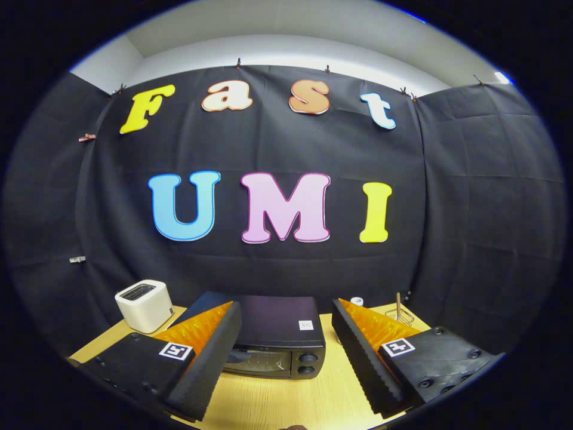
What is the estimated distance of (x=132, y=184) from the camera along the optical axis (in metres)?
0.71

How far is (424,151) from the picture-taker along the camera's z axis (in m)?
0.96

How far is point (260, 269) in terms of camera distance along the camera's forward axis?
81.9 centimetres

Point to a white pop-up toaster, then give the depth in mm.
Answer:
[145, 306], 425 mm

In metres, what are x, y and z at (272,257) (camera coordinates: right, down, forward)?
(-0.061, 0.209, 0.830)

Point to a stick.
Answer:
(399, 312)

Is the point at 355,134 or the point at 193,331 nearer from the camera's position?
the point at 193,331

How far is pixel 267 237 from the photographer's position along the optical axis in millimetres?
822

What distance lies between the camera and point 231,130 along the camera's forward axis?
2.572 ft

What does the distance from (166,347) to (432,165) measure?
1.36 meters

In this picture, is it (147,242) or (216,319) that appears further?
(147,242)

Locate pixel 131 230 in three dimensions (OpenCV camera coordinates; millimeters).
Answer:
(-713, 74, 692)

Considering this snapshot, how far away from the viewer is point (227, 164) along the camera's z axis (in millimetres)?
792

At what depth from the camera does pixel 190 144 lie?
0.76 meters

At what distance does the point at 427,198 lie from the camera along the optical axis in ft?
3.18

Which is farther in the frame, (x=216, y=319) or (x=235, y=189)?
(x=235, y=189)

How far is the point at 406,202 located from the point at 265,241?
79.1cm

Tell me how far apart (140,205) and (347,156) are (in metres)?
1.01

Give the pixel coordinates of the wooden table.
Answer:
(282, 400)

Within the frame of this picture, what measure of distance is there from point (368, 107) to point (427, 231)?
90.3 cm
